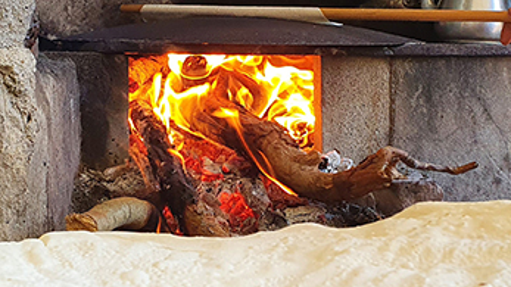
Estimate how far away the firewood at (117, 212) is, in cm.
221.3
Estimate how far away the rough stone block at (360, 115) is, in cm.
275.8
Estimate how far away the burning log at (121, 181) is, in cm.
252.0
